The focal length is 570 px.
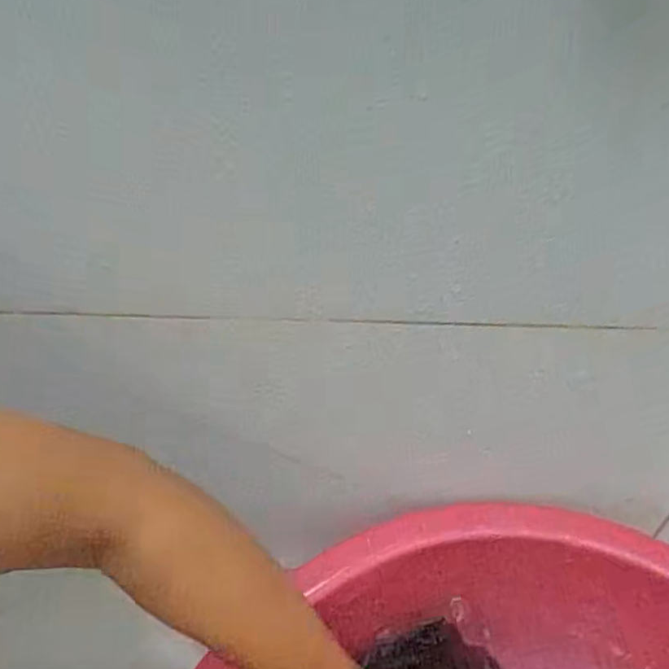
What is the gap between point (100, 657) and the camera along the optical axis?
50.0 cm

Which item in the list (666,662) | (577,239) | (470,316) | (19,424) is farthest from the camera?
(666,662)

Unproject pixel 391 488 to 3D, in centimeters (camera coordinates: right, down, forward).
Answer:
(4.7, 12.7, 46.6)

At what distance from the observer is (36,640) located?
49.6cm

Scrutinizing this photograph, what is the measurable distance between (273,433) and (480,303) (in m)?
0.190

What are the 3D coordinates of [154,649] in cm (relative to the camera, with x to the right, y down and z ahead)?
(-15.8, 27.8, 50.6)

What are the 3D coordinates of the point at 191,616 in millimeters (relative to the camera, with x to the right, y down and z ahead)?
(-77, 153, 310)

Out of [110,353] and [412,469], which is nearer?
[110,353]

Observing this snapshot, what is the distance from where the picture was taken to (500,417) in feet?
1.334

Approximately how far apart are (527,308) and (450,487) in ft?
0.604

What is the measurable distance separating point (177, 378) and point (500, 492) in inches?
10.66

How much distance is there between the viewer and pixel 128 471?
0.973 feet

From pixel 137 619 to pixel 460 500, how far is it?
305 millimetres

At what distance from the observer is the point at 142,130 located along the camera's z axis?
0.225 metres

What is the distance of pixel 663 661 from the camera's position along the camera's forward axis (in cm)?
43.2

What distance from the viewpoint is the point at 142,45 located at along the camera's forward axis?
16.4cm

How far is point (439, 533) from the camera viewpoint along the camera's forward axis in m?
0.452

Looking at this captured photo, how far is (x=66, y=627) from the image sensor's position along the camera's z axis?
503 millimetres

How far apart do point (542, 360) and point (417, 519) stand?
171 millimetres

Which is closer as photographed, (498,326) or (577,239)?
(577,239)

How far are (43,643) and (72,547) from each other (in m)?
0.304

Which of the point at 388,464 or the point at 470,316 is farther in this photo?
the point at 388,464

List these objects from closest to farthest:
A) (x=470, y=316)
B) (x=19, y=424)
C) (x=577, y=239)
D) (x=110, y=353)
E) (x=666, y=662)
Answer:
1. (x=19, y=424)
2. (x=577, y=239)
3. (x=470, y=316)
4. (x=110, y=353)
5. (x=666, y=662)
